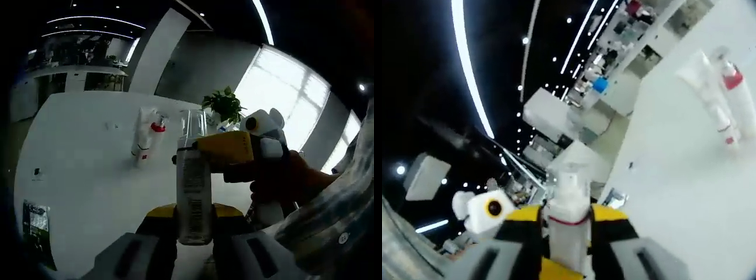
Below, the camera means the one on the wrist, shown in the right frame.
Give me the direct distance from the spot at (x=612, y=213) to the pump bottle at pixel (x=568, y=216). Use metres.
0.032

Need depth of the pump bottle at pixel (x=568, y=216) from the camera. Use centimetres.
10.0

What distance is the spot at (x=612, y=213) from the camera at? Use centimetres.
9.2

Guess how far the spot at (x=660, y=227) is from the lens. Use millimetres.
220

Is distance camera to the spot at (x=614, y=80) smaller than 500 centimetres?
yes

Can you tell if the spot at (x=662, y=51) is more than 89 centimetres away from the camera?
yes

